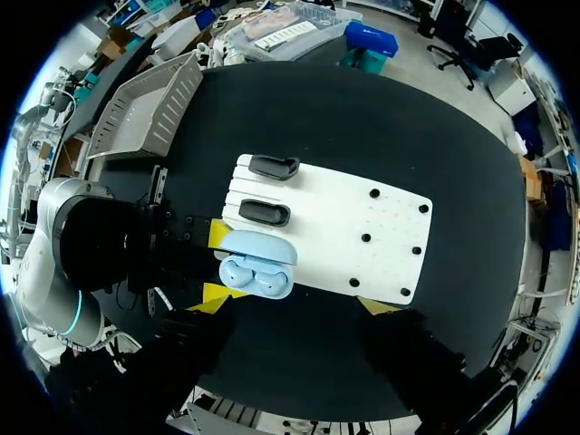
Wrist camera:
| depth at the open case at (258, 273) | 12 cm |
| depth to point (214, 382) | 26 cm |
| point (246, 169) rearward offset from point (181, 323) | 20 cm |
